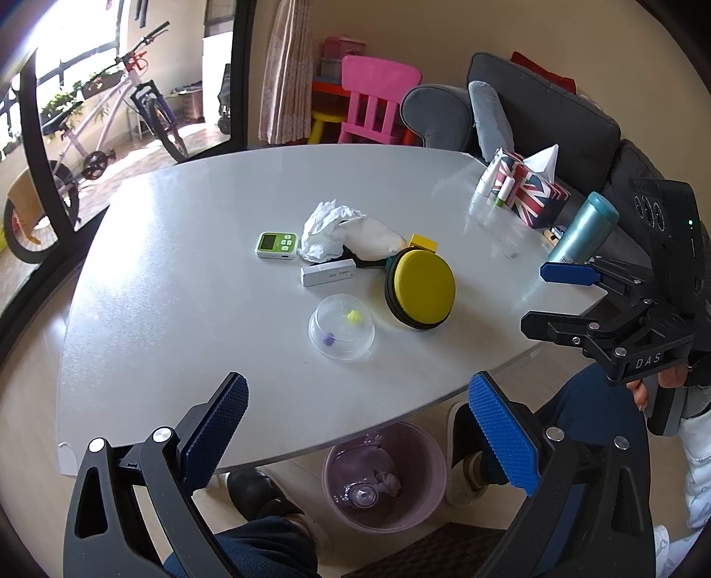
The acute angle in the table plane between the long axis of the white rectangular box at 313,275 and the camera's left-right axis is 22°.
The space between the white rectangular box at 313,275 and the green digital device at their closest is 3.5 cm.
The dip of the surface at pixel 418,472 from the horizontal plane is 85°.
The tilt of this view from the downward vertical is 41°.
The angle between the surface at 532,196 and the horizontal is 89°.
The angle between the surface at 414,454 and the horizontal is 87°.
